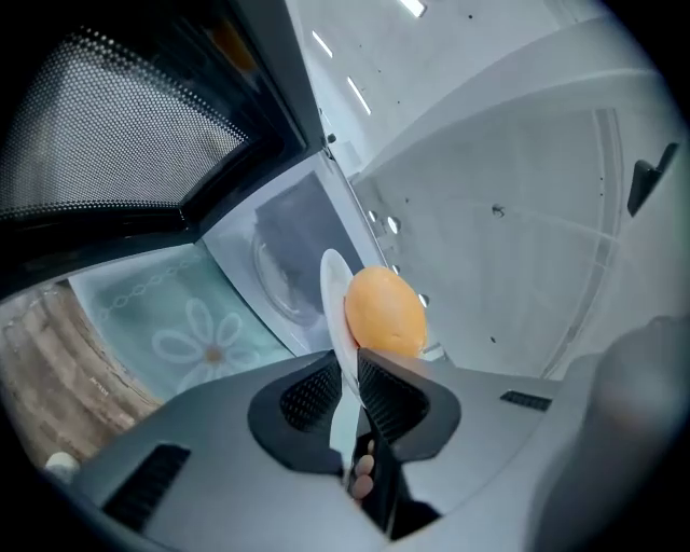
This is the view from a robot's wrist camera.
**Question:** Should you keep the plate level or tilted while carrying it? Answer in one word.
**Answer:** Level

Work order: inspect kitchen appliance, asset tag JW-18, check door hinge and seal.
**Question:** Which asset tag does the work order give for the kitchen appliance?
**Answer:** The work order gives the asset tag as JW-18.

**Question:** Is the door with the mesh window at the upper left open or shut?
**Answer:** The door is open.

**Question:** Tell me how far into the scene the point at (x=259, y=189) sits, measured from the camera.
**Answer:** Approx. 192 millimeters

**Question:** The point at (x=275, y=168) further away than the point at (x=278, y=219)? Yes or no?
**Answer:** No

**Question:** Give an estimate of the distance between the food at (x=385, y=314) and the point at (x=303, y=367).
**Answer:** Approx. 67 millimeters

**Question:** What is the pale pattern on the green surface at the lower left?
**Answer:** A flower design

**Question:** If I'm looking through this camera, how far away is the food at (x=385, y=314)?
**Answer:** Approx. 117 millimeters

